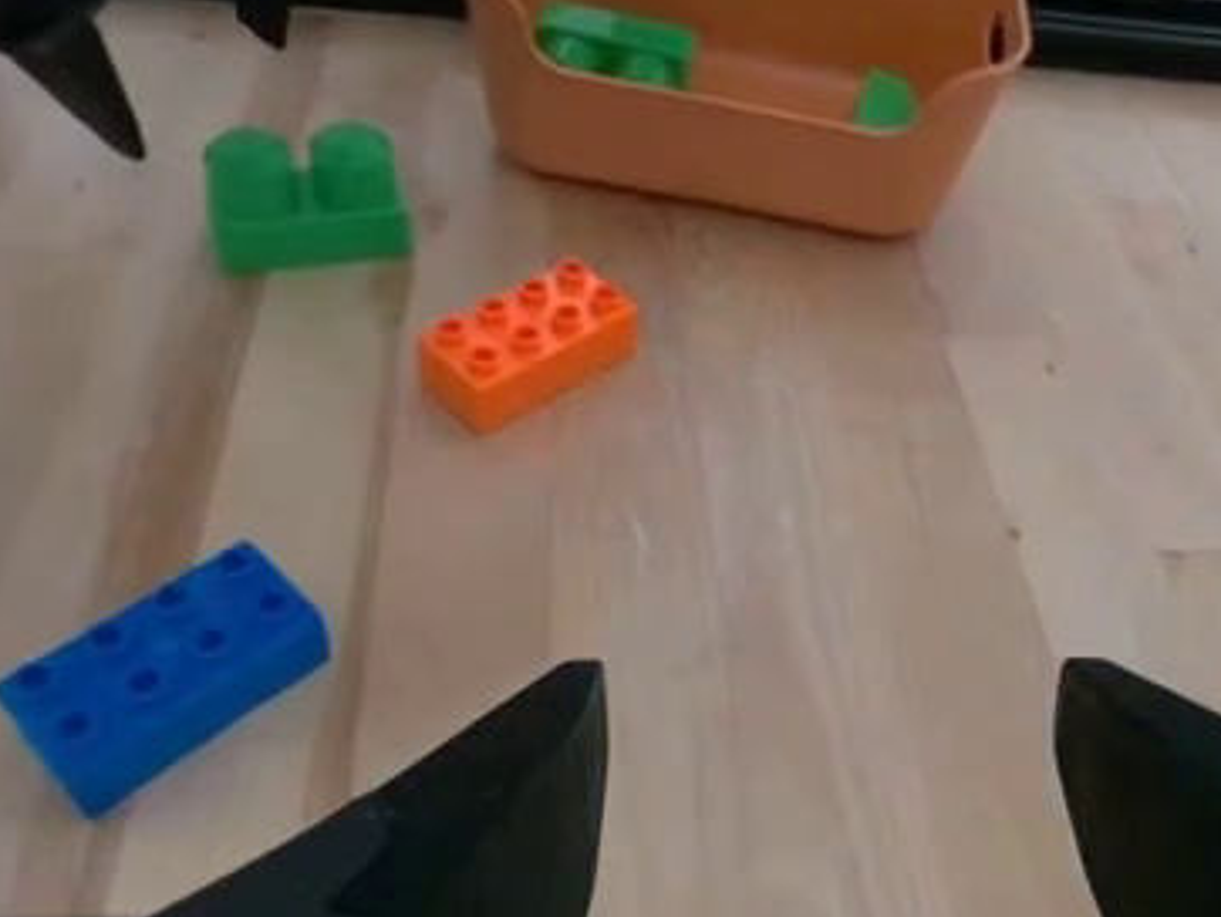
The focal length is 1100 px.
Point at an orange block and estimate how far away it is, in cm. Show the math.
Position in the image: (521, 352)
Opposite edges: (432, 393), (625, 296)
Size in the image = sqrt((625 - 432)^2 + (393 - 296)^2) = 216 px
Physical size: about 6.7 cm
Distance from the camera = focal length * physical size / size in the image = 1100 * 6.7 / 216 = 34.1 cm
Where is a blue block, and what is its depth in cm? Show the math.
Position in the image: (123, 699)
Opposite edges: (125, 608), (210, 734)
Size in the image = sqrt((210 - 125)^2 + (734 - 608)^2) = 152 px
Physical size: about 3.5 cm
Distance from the camera = focal length * physical size / size in the image = 1100 * 3.5 / 152 = 25.3 cm
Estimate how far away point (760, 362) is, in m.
0.371
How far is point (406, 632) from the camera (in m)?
0.284
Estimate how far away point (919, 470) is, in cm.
34.9
